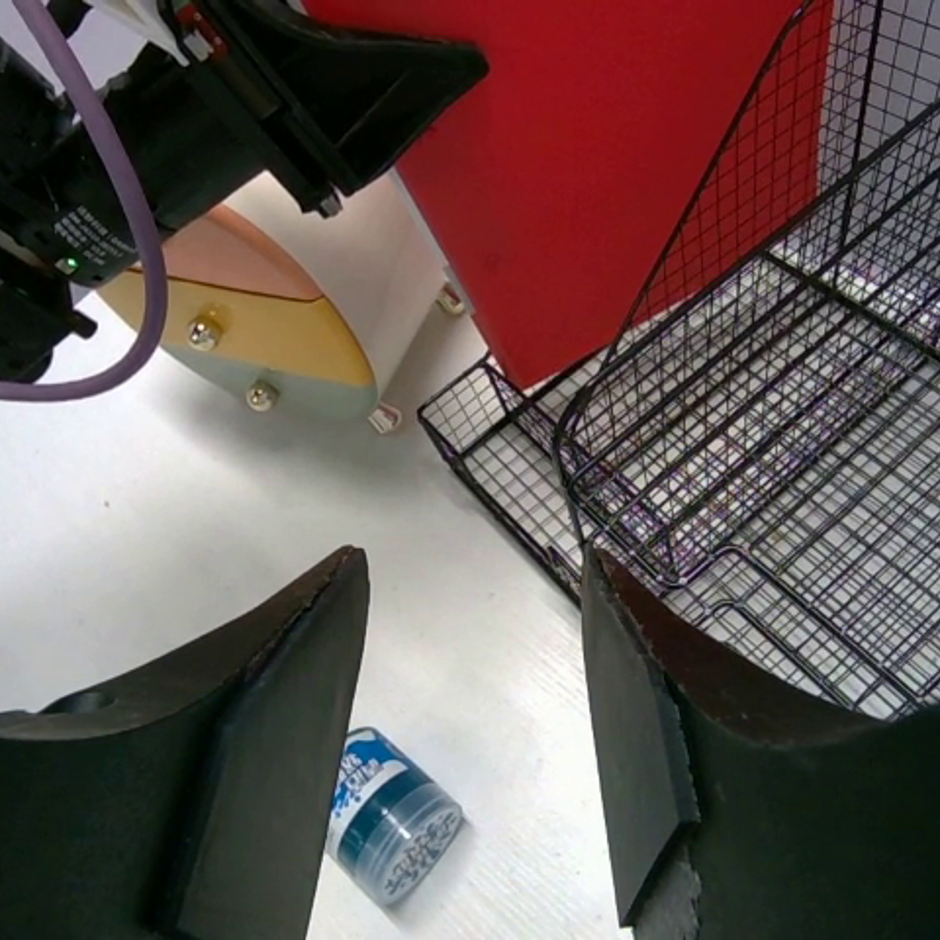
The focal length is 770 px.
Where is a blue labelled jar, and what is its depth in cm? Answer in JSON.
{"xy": [394, 821], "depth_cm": 39.9}
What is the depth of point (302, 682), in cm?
10.0
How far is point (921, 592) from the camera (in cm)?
44.8
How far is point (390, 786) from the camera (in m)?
0.41
